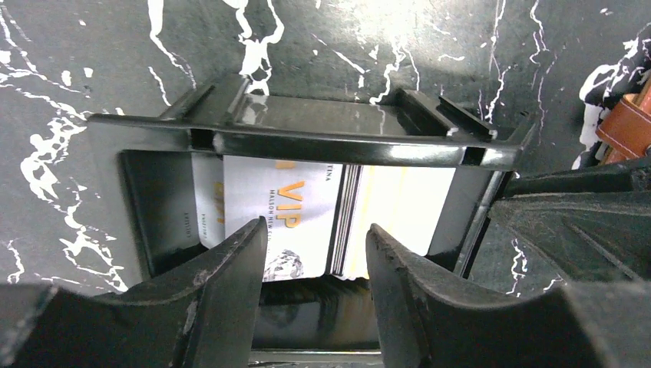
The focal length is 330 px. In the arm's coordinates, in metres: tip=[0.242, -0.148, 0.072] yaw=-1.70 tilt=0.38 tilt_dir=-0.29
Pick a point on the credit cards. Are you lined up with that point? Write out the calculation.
Credit cards: pixel (291, 208)
Spot straight below the gripper: (312, 207)
Error right in the picture ≈ -0.010 m
Error up in the picture ≈ 0.002 m
Picture right, in the arm's axes = (cos(yaw), sin(yaw)) = (cos(-1.70), sin(-1.70)) = (-0.129, -0.992)
Picture up, in the arm's axes = (-sin(yaw), cos(yaw)) = (0.992, -0.129)
Move = error right × picture right + error up × picture up = -0.010 × (-0.129, -0.992) + 0.002 × (0.992, -0.129) = (0.003, 0.010) m
Target = tip + move = (0.242, -0.148) + (0.003, 0.010) = (0.245, -0.138) m
Distance to move = √(0.003² + 0.010²) = 0.010 m
Lined up (within 0.02 m)? 0.010 < 0.02, so yes
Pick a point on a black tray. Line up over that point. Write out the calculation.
Black tray: pixel (308, 142)
Spot straight below the gripper: (312, 207)
Error right in the picture ≈ -0.003 m
Error up in the picture ≈ 0.051 m
Picture right, in the arm's axes = (cos(yaw), sin(yaw)) = (cos(-1.70), sin(-1.70)) = (-0.129, -0.992)
Picture up, in the arm's axes = (-sin(yaw), cos(yaw)) = (0.992, -0.129)
Move = error right × picture right + error up × picture up = -0.003 × (-0.129, -0.992) + 0.051 × (0.992, -0.129) = (0.051, -0.004) m
Target = tip + move = (0.242, -0.148) + (0.051, -0.004) = (0.293, -0.152) m
Distance to move = √(0.051² + (-0.004)²) = 0.051 m
Lined up before moving (within 0.02 m)? 0.051 ≥ 0.02, so no
